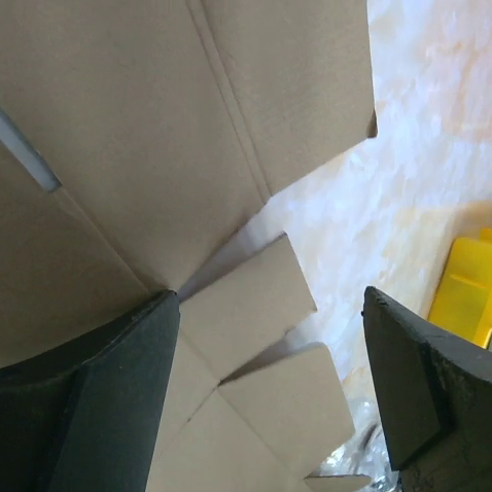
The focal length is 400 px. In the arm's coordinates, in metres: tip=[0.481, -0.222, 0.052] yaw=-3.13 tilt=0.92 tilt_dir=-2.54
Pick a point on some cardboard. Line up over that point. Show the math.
Cardboard: pixel (171, 112)
Spot straight below the gripper: (216, 274)
Gap right in the image ~ -0.017 m
Gap up in the image ~ 0.066 m
Image right, in the arm's axes = (cos(yaw), sin(yaw)) = (cos(-3.13), sin(-3.13)) = (-1.000, -0.012)
Image up, in the arm's axes = (-sin(yaw), cos(yaw)) = (0.012, -1.000)
Move = gap right * image right + gap up * image up = -0.017 * (-1.000, -0.012) + 0.066 * (0.012, -1.000) = (0.018, -0.066) m
New position = tip + move = (0.481, -0.222) + (0.018, -0.066) = (0.499, -0.288) m
Distance to move = sqrt(0.018**2 + (-0.066)**2) = 0.068 m
Lined up to begin with (within 0.02 m)? 0.068 >= 0.02, so no
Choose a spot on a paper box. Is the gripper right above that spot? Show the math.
Paper box: pixel (248, 431)
Spot straight below the gripper: (216, 274)
Gap right in the image ~ 0.020 m
Gap up in the image ~ -0.112 m
Image right, in the arm's axes = (cos(yaw), sin(yaw)) = (cos(-3.13), sin(-3.13)) = (-1.000, -0.012)
Image up, in the arm's axes = (-sin(yaw), cos(yaw)) = (0.012, -1.000)
Move = gap right * image right + gap up * image up = 0.020 * (-1.000, -0.012) + (-0.112) * (0.012, -1.000) = (-0.021, 0.112) m
New position = tip + move = (0.481, -0.222) + (-0.021, 0.112) = (0.460, -0.110) m
Distance to move = sqrt((-0.021)**2 + 0.112**2) = 0.114 m
Lined up (within 0.02 m)? 0.114 >= 0.02, so no
